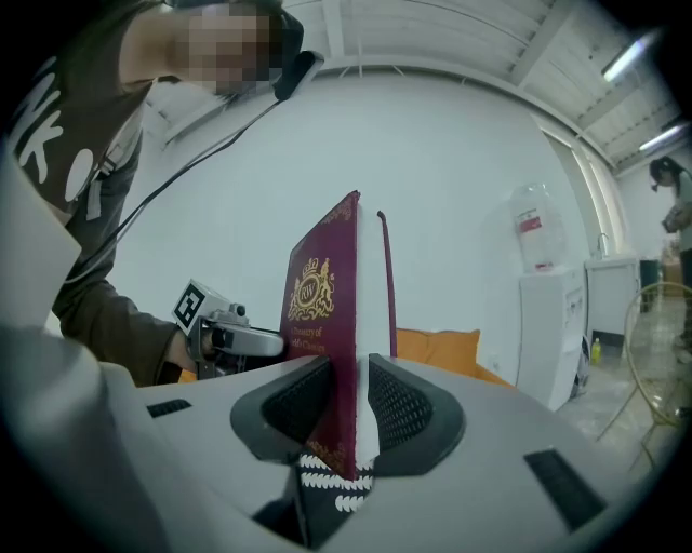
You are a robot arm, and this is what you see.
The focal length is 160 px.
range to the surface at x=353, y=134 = 80.8 centimeters
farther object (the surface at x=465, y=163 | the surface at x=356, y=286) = the surface at x=465, y=163
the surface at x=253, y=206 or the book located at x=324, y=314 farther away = the surface at x=253, y=206
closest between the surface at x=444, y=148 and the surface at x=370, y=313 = the surface at x=370, y=313
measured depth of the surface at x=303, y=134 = 83.8 centimeters
